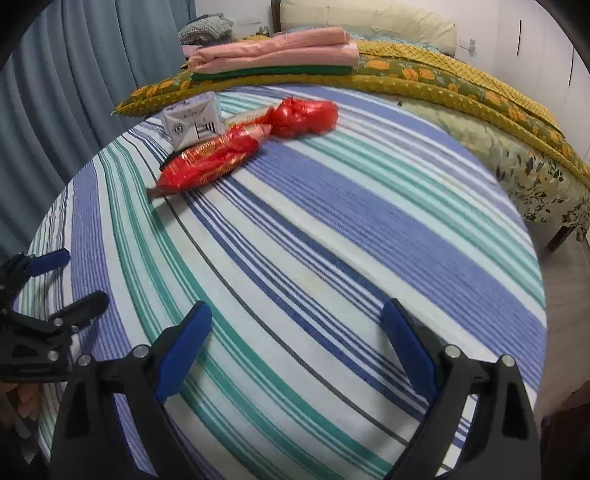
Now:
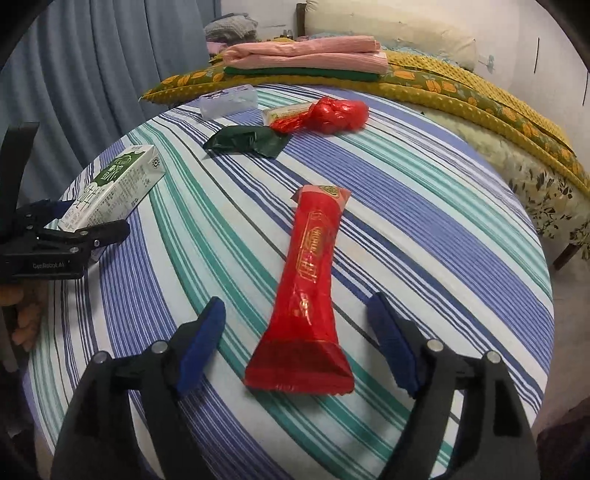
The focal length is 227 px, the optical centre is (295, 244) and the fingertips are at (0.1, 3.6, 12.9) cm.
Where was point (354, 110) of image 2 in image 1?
[318, 111]
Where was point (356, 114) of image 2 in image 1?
[320, 115]
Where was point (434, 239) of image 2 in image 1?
[402, 256]
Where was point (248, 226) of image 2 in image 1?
[199, 258]
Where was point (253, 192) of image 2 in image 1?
[205, 217]
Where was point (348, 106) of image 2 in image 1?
[312, 107]
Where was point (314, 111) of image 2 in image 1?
[272, 116]
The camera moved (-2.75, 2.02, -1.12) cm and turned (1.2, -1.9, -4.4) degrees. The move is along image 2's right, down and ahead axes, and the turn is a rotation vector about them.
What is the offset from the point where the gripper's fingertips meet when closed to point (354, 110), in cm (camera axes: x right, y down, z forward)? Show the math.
Match in image 1: (318, 111)
Lens distortion: too large to triangulate
Estimated depth ≈ 22.5 cm
Right of the camera ≈ 6.9 cm
Down from the camera ≈ -15.5 cm
Offset = (right, down, depth) - fingertips = (6.9, -15.5, 22.5) - (0.1, 3.6, 12.9) = (6.8, -19.1, 9.6) cm
Between the fingers? no
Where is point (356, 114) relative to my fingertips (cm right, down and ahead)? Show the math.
Match in image 1: (320, 115)
Lens distortion: too large to triangulate
Estimated depth ≈ 22.7 cm
Right of the camera ≈ 7.2 cm
Down from the camera ≈ -15.1 cm
Offset = (right, down, depth) - fingertips = (7.2, -15.1, 22.7) - (0.1, 3.6, 12.9) = (7.1, -18.7, 9.8) cm
Between the fingers? no
